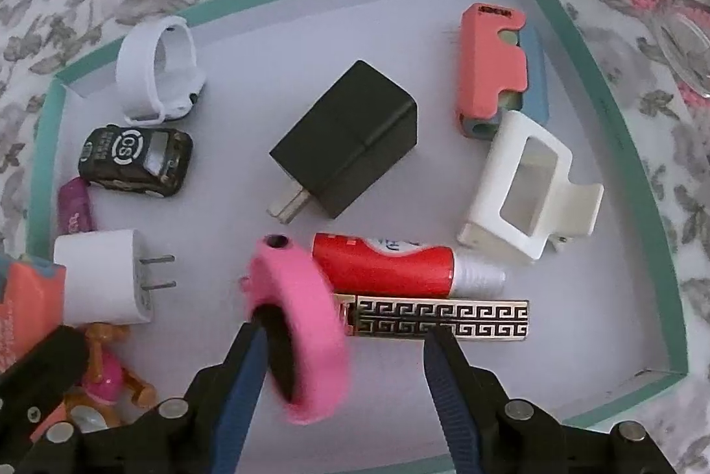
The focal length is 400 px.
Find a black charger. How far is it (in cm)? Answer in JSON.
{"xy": [347, 141], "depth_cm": 13.7}
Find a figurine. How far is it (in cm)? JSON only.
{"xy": [104, 381], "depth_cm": 14.4}
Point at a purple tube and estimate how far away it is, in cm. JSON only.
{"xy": [75, 206], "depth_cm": 18.3}
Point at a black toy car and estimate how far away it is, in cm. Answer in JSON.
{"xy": [137, 154], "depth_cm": 16.2}
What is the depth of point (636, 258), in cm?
14.2
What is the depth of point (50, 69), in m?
0.234
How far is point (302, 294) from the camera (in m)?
0.121
